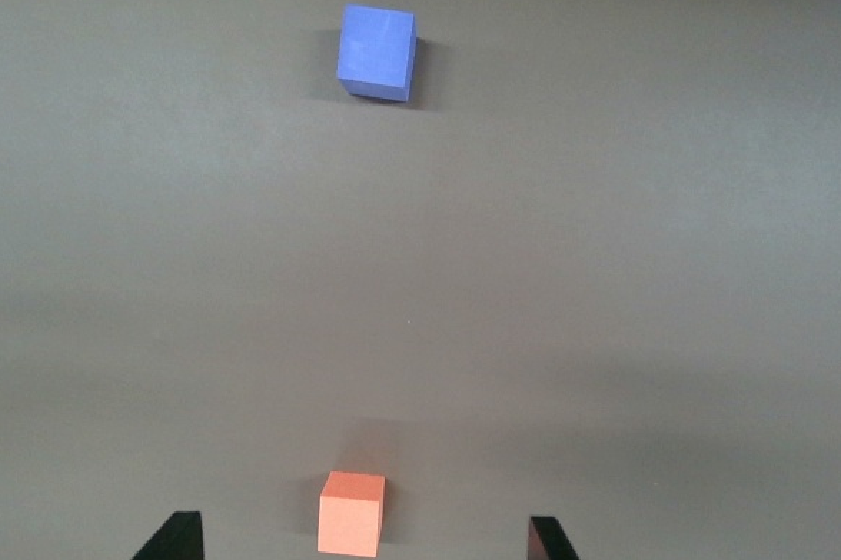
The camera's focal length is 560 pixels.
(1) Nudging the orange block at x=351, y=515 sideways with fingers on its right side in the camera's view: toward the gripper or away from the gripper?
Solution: away from the gripper
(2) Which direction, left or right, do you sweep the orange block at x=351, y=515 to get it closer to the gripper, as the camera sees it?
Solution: right
